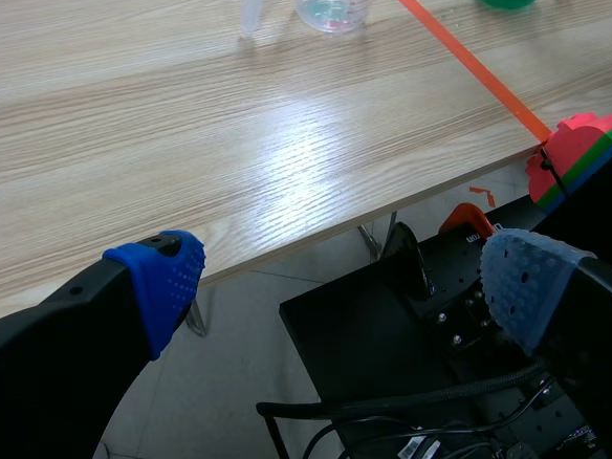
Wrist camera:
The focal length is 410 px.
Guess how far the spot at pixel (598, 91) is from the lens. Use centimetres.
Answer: Around 40.4 centimetres
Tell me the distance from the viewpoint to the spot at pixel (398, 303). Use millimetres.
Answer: Around 509 millimetres
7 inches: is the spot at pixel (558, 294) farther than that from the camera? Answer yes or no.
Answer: No
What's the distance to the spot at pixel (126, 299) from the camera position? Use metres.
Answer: Around 0.088 metres
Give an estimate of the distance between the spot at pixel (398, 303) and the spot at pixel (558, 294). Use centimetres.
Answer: Around 43.0 centimetres
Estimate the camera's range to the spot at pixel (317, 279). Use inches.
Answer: Around 41.3 inches
